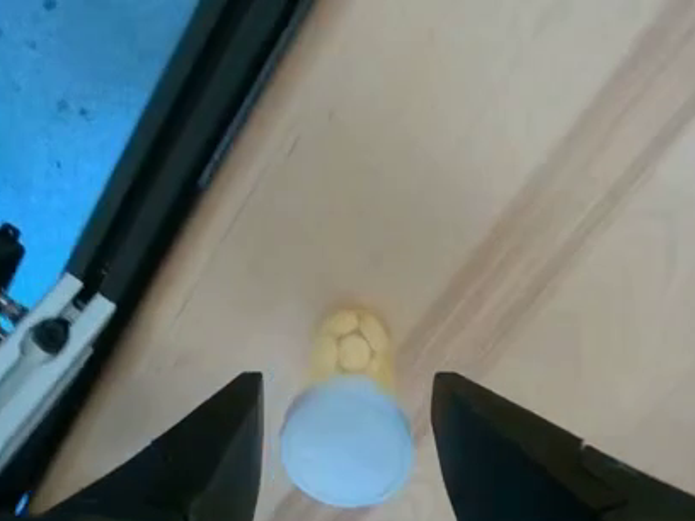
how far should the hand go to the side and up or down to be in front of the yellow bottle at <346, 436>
Left 0.1 centimetres; down 0.8 centimetres.

